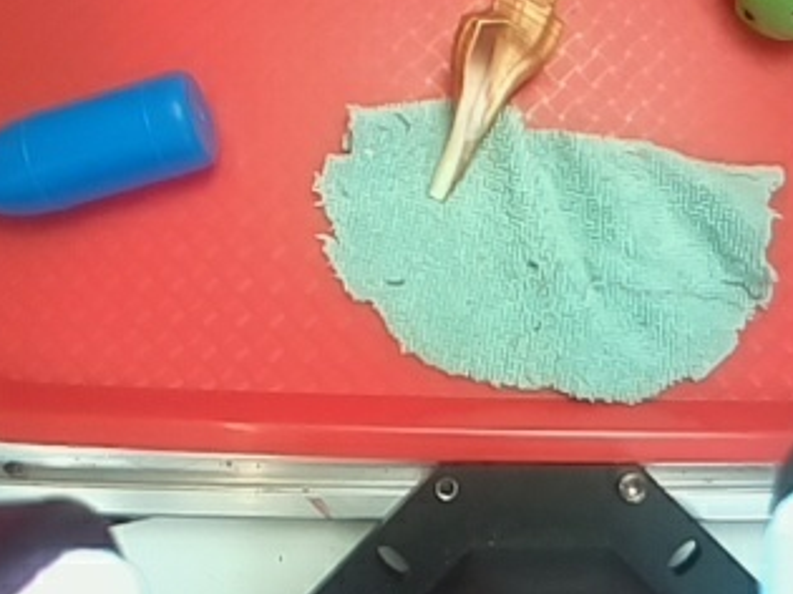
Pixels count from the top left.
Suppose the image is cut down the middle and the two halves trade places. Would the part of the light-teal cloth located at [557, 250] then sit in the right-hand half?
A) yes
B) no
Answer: B
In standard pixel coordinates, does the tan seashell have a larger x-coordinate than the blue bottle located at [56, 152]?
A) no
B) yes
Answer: B
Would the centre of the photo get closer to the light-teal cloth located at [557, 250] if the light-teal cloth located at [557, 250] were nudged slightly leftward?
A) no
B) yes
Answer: B
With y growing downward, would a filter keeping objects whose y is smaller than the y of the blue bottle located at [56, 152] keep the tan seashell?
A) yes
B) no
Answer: A
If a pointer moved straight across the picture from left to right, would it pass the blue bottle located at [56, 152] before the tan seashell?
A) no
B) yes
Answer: B
